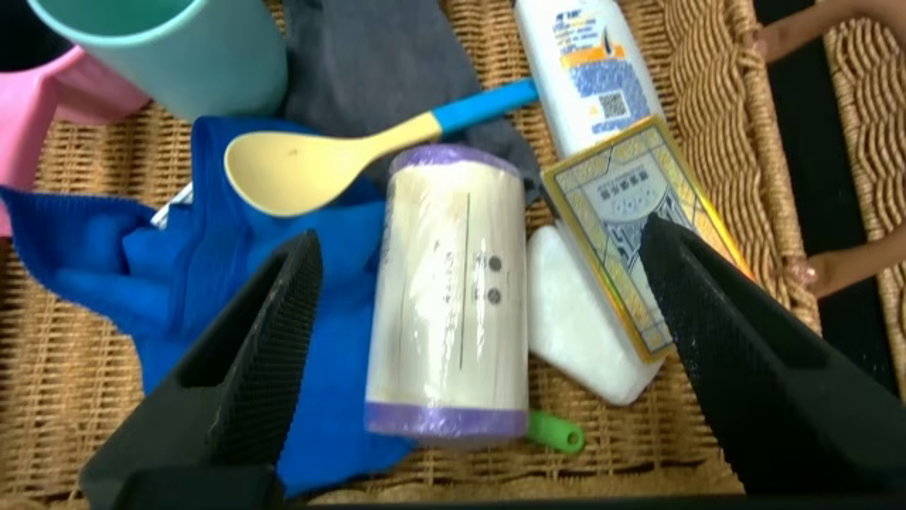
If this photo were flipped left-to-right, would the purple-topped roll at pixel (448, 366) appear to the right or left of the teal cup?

Left

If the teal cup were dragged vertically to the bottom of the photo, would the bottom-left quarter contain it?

Yes

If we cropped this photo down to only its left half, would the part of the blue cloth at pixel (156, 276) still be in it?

Yes

